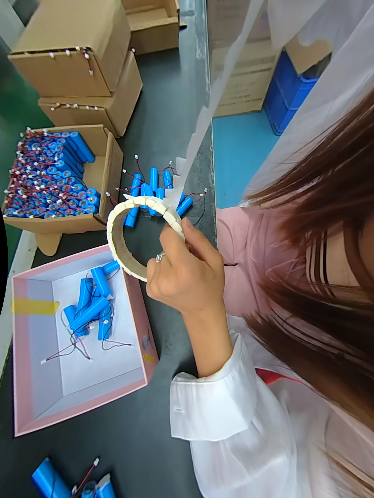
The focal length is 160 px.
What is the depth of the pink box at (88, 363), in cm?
20.7
